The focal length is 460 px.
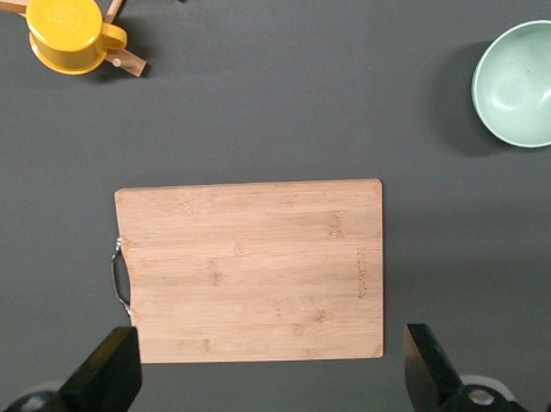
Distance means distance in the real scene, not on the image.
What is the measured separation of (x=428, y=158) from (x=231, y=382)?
0.403m

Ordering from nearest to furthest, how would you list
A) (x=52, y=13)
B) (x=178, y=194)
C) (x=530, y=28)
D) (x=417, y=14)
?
1. (x=52, y=13)
2. (x=530, y=28)
3. (x=417, y=14)
4. (x=178, y=194)

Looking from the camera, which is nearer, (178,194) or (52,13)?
(52,13)

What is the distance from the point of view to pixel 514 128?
1.675 feet

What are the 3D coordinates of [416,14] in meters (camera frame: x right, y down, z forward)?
(0.165, -0.224, 0.509)

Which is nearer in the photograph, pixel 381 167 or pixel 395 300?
pixel 381 167

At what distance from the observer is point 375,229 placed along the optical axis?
56.2 cm

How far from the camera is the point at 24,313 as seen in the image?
64.3 centimetres

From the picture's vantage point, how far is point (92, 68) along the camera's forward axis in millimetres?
504

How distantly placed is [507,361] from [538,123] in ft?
1.055

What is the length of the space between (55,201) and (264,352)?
1.104 feet

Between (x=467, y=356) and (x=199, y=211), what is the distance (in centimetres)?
40.5

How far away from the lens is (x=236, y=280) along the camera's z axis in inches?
23.45

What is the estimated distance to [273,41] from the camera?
20.87 inches

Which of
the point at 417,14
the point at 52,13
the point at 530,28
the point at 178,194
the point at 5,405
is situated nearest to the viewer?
the point at 52,13

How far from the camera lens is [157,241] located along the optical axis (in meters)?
0.591

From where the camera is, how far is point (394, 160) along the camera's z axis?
0.552m

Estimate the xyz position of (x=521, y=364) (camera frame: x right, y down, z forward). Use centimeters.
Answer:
(33.3, 21.5, 60.3)

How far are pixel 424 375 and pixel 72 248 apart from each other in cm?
57.9

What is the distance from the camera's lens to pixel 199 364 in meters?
0.641

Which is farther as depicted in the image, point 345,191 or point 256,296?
point 256,296

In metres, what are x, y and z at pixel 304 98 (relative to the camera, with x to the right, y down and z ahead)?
(0.035, -0.130, 0.543)

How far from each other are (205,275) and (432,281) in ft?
0.963
